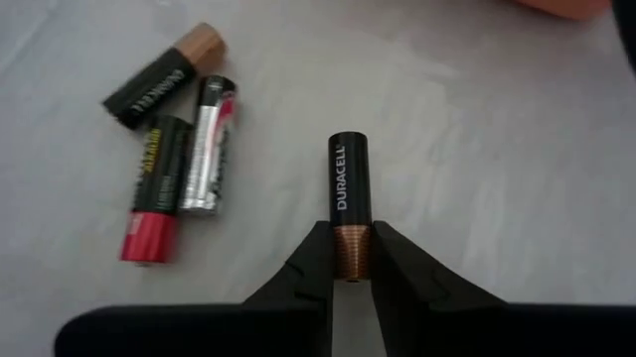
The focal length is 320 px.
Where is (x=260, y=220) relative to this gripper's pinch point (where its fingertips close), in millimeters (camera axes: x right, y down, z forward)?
(-30, -6, 0)

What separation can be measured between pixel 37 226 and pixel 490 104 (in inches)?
6.71

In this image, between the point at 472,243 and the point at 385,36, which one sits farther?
the point at 385,36

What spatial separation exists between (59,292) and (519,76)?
186 millimetres

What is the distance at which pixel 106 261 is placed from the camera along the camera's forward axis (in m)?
0.103

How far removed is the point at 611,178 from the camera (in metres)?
0.122

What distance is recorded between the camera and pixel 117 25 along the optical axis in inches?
5.14

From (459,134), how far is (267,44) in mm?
85

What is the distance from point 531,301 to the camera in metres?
0.107

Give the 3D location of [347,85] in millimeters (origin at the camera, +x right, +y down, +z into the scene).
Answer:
(11, -38, 128)

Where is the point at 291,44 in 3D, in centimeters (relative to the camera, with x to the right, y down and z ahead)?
(-1.2, -5.7, 13.2)

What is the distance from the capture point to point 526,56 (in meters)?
0.137

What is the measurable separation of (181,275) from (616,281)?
148 mm

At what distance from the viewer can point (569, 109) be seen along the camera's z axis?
0.130 meters

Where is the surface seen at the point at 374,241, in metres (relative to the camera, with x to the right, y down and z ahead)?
(0.015, 0.017, 0.092)

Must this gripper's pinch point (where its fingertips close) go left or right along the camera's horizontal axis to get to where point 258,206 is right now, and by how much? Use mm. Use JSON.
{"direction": "left", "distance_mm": 31}

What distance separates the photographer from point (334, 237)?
97mm

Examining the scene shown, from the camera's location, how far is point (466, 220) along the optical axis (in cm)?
11.4

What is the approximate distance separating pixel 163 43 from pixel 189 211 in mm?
74

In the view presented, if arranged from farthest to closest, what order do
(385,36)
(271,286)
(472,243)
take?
(385,36)
(472,243)
(271,286)

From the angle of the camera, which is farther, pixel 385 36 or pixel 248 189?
pixel 385 36

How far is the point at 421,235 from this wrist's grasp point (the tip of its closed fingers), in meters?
0.025

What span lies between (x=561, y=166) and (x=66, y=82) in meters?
0.193

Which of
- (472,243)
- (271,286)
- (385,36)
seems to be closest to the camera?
(271,286)

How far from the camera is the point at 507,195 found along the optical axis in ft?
0.386

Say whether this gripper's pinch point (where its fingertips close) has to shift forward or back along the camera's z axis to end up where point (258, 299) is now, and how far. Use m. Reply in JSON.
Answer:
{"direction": "back", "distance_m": 0.052}

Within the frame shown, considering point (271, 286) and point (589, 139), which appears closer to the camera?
point (271, 286)
